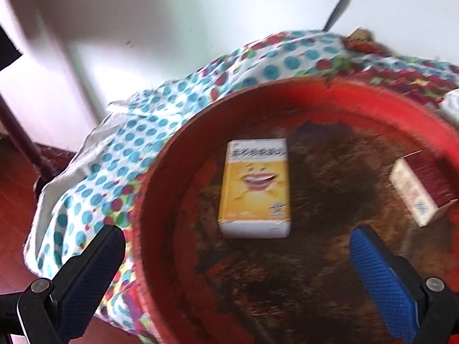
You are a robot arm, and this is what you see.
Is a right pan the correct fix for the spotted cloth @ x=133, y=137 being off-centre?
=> no
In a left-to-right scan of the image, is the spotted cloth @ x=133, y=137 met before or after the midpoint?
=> before
